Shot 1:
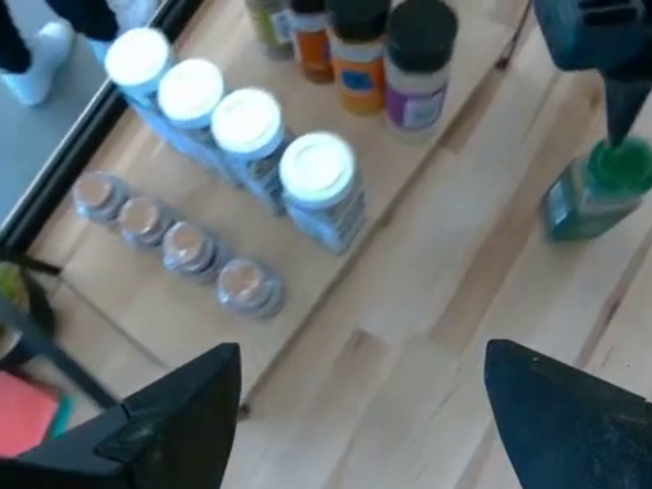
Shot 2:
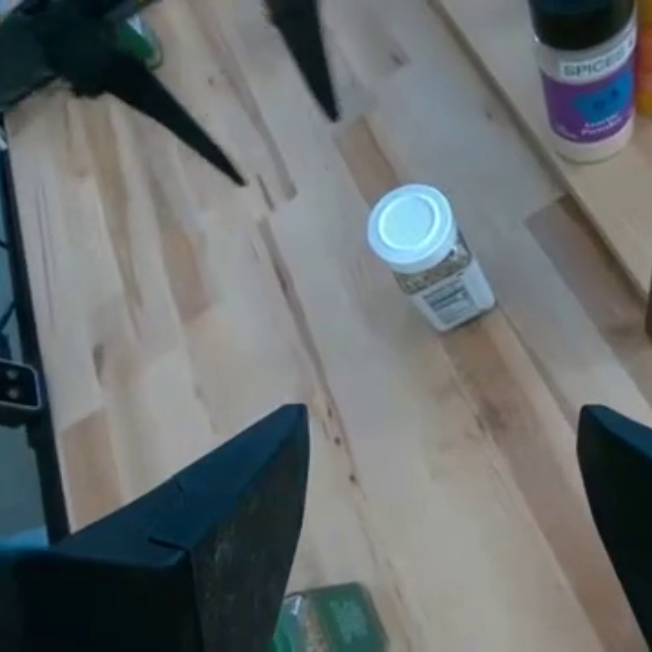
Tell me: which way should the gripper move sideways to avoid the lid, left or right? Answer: left
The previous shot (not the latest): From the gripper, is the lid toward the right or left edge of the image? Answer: right
